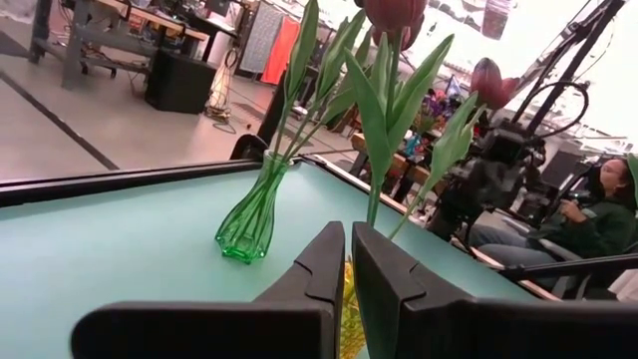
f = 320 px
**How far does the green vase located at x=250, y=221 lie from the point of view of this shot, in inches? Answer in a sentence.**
From the lens, the green vase located at x=250, y=221 is about 14.6 in away.

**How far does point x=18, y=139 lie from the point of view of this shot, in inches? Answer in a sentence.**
From the lens, point x=18, y=139 is about 74.4 in away.

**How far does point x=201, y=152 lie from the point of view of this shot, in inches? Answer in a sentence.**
From the lens, point x=201, y=152 is about 113.2 in away.

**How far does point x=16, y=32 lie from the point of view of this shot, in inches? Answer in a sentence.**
From the lens, point x=16, y=32 is about 135.7 in away.

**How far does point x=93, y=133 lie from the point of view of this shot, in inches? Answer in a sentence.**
From the lens, point x=93, y=133 is about 91.4 in away.

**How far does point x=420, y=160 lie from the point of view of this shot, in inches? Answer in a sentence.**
From the lens, point x=420, y=160 is about 71.2 in away.

